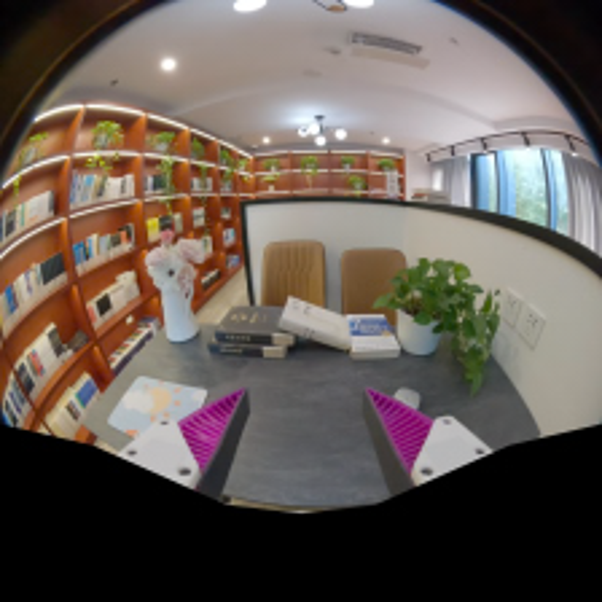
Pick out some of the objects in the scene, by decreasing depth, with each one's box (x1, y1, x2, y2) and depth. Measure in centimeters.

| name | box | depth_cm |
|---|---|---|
| green potted plant | [263, 159, 280, 172] | 424.3 |
| green potted plant | [347, 175, 368, 196] | 420.8 |
| green potted plant | [301, 156, 320, 188] | 416.9 |
| green potted plant | [341, 156, 355, 172] | 409.7 |
| green potted plant | [379, 159, 398, 172] | 397.0 |
| brown chair | [261, 239, 325, 306] | 151.3 |
| brown chair | [341, 247, 406, 325] | 124.7 |
| white vase | [161, 290, 199, 341] | 69.8 |
| black book | [215, 306, 296, 347] | 69.2 |
| white book | [347, 314, 400, 360] | 68.3 |
| white book | [280, 296, 352, 349] | 66.5 |
| black book | [207, 339, 288, 357] | 66.1 |
| white vase | [398, 309, 441, 355] | 59.2 |
| green potted plant | [374, 258, 500, 392] | 47.1 |
| colorful mouse pad | [108, 376, 207, 438] | 46.2 |

